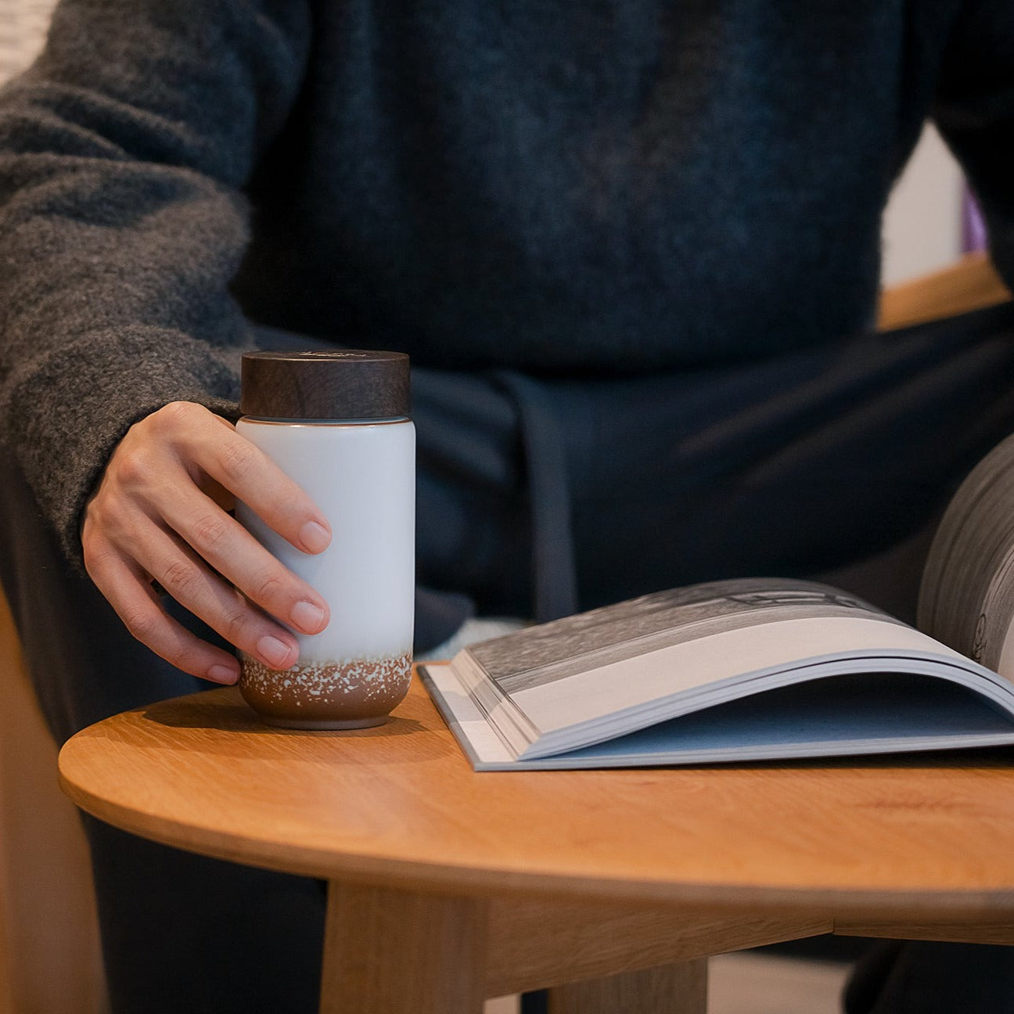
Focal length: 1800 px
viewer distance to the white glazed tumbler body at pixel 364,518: 73.1 cm
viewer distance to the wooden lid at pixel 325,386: 71.8 cm
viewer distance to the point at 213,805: 64.5 cm
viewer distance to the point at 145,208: 104.9 cm
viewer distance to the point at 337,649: 73.8 cm
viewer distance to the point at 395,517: 74.0 cm
